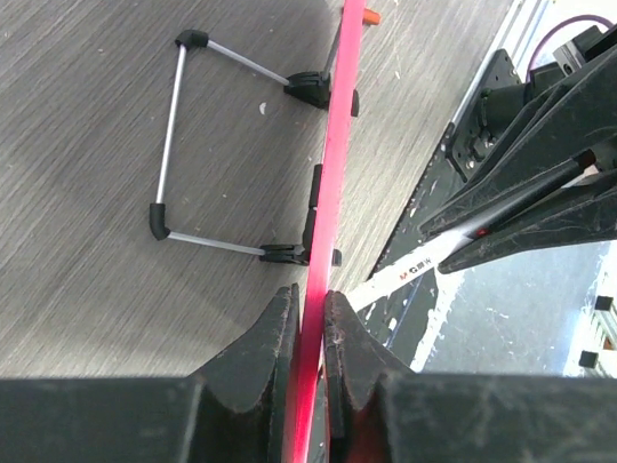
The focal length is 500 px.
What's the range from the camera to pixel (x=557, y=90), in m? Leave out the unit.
0.188
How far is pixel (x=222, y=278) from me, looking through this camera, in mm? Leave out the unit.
385
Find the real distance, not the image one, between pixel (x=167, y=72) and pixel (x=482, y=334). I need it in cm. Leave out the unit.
48.6
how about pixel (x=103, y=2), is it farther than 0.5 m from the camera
no
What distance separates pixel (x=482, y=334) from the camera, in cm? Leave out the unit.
62.4
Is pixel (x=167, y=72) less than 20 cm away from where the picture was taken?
no
